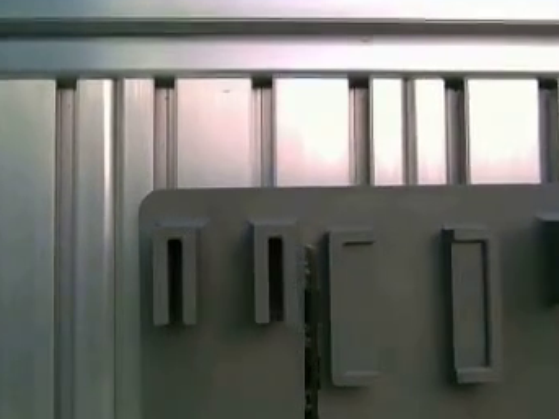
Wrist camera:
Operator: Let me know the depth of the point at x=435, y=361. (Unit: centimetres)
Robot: The point at x=435, y=361 sits about 25.5 centimetres away.
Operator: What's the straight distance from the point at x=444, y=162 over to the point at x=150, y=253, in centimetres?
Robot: It's about 12.3 centimetres.
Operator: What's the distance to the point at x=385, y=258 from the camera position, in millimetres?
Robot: Maybe 255 millimetres.
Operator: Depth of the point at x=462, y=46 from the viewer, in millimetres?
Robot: It's about 267 millimetres away.
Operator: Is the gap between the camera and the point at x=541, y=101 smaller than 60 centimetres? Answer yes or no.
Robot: Yes
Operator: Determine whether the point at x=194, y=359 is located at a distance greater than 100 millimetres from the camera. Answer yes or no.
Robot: Yes
